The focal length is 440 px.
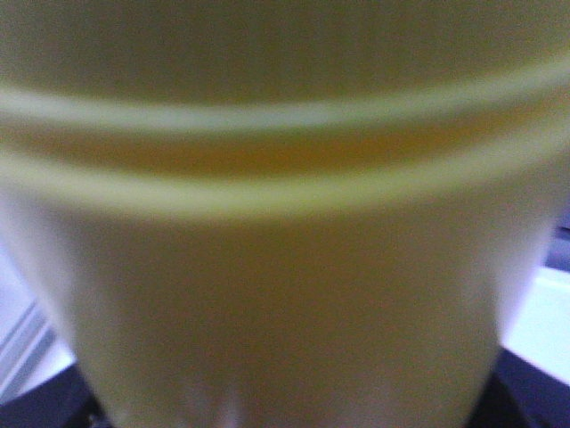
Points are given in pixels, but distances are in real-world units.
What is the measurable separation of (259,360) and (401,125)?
11.0 centimetres

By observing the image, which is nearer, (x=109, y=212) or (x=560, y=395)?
(x=560, y=395)

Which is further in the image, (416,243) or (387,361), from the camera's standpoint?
(416,243)

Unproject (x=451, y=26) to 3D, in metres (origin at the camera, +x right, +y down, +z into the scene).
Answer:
(0.069, -0.072, 0.179)

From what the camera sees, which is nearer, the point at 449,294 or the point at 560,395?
the point at 560,395

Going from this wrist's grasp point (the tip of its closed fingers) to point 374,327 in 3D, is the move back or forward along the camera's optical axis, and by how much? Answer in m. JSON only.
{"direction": "back", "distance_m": 0.023}

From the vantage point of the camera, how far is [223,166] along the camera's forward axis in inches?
5.80

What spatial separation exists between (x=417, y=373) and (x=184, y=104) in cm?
13.7

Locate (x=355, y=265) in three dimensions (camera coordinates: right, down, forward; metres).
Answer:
(0.015, 0.012, 0.088)

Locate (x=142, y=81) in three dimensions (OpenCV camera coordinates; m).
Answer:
(-0.061, -0.053, 0.192)

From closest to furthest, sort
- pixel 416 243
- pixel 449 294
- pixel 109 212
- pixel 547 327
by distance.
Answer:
1. pixel 416 243
2. pixel 449 294
3. pixel 109 212
4. pixel 547 327

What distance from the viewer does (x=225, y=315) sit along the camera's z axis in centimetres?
9.7

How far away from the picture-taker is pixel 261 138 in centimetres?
15.7

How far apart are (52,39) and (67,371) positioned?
0.16 m

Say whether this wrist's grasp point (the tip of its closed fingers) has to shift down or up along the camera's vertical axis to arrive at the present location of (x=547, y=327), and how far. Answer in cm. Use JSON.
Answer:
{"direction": "down", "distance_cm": 7.5}

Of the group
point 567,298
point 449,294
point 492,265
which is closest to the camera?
point 449,294

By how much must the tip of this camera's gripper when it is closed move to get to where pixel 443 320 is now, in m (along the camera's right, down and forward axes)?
(0.042, 0.001, 0.007)

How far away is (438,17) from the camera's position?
177mm

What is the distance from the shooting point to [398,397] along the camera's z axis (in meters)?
0.07

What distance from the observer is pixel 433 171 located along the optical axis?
0.17m

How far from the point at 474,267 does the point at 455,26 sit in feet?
0.41

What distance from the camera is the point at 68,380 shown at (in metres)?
0.08

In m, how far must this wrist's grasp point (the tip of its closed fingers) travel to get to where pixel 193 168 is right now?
0.07

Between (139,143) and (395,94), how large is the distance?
103 mm

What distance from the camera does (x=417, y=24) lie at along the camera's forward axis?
0.573 feet

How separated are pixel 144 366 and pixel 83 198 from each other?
161 mm

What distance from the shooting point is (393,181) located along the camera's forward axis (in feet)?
0.43
